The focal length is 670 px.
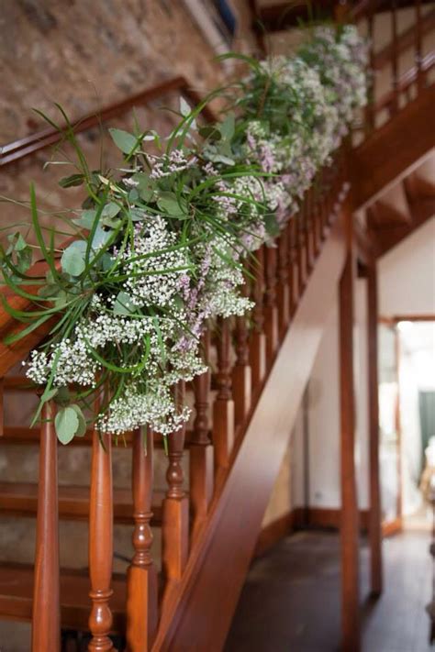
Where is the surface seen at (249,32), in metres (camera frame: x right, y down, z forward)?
(0.29, -2.65, 6.06)

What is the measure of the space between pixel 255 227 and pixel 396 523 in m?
5.56

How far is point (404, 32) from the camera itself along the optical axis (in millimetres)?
6230

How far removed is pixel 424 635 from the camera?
3779mm

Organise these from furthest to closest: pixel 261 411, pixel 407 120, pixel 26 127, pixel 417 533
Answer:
pixel 417 533 > pixel 407 120 > pixel 26 127 > pixel 261 411

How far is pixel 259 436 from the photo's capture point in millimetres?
2053

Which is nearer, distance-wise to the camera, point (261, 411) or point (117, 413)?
point (117, 413)

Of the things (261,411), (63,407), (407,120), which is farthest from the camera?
(407,120)

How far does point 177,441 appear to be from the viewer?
1.46m

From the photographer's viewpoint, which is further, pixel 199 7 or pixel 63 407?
pixel 199 7

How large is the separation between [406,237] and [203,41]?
230cm

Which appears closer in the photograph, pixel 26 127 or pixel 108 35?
pixel 26 127

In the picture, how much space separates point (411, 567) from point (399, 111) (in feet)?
11.5

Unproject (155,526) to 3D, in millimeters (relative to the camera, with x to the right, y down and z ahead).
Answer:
(-174, 565, 1887)

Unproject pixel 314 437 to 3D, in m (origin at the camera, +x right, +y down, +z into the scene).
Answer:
(0.96, 1.11, 6.68)

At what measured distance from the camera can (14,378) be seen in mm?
2518

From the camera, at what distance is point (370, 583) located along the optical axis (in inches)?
189

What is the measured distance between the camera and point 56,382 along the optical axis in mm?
1092

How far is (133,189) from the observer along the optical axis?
1241 mm

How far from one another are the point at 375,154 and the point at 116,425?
305 cm

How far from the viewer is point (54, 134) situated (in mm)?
2777

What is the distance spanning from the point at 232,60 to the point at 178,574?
4.97 m

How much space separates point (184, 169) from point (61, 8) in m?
2.42
